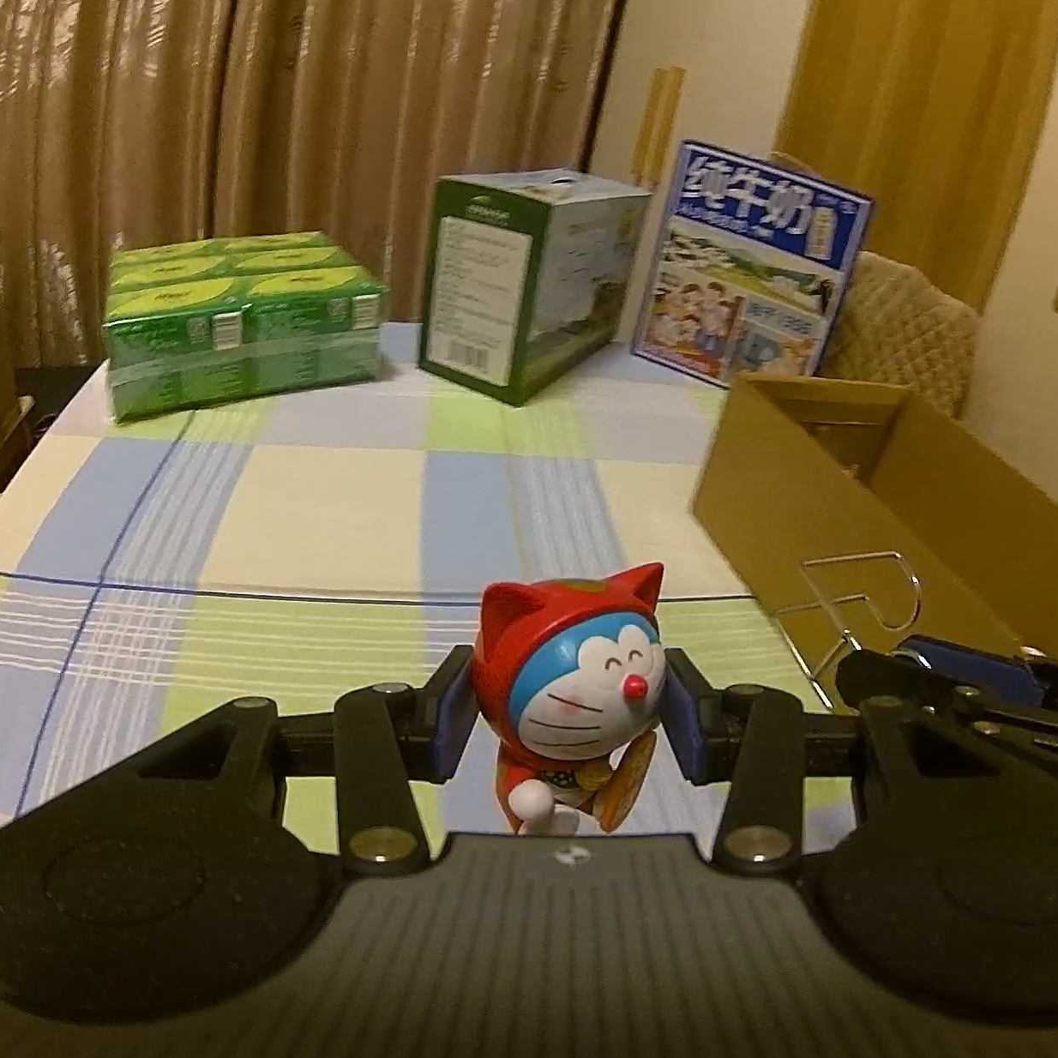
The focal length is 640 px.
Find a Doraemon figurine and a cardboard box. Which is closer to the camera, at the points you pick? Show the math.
Doraemon figurine: pixel (567, 654), depth ≈ 12.6 cm
Cardboard box: pixel (528, 263), depth ≈ 54.0 cm
Depths: 12.6 < 54.0
Closer: Doraemon figurine
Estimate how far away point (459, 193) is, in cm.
53.2
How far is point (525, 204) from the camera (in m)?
0.515
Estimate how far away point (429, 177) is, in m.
1.342
